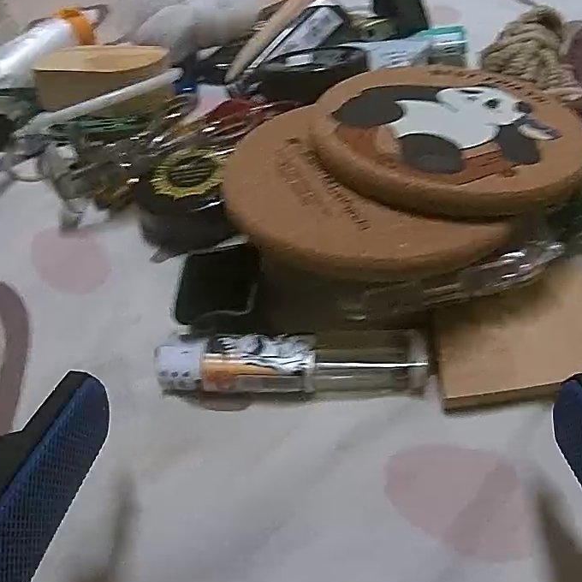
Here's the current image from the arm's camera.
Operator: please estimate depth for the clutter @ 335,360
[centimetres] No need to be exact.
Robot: 15
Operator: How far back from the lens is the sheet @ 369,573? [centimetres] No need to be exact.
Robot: 11
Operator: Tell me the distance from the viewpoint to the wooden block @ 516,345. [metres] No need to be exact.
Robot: 0.14
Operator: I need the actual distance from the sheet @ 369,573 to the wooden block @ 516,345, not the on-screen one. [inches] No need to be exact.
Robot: 3
